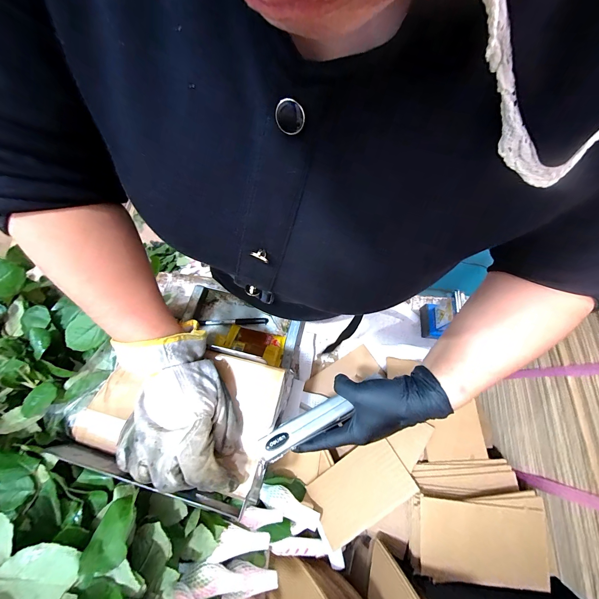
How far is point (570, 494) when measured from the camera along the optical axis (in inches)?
11.63

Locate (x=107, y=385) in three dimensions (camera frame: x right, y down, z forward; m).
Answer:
(-0.237, 0.107, 0.328)

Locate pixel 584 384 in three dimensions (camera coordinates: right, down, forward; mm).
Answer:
(309, 93, 288)

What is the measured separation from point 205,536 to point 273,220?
0.33m

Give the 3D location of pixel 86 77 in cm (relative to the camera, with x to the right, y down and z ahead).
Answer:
(-12.0, -12.6, 15.0)

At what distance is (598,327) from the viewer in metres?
0.28

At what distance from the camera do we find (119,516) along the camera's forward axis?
0.826 ft

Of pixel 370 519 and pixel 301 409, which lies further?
pixel 301 409

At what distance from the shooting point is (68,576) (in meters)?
0.23

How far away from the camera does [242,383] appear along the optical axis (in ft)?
1.07

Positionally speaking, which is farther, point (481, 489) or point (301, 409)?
point (301, 409)

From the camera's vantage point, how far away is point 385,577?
1.002 ft

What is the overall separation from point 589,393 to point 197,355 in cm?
42.7

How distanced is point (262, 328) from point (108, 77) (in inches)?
15.96

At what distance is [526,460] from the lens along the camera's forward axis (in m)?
0.35

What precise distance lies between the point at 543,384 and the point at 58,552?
543 mm

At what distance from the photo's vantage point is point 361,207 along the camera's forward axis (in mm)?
155

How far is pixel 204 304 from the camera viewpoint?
0.53 meters

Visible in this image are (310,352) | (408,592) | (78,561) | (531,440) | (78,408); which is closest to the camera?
(78,561)

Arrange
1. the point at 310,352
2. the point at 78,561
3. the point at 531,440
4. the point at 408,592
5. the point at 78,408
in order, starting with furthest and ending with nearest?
1. the point at 310,352
2. the point at 531,440
3. the point at 78,408
4. the point at 408,592
5. the point at 78,561

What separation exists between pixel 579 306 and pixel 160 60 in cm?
35.9

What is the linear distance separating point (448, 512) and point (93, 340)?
1.568 feet

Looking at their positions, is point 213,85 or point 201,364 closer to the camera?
point 213,85
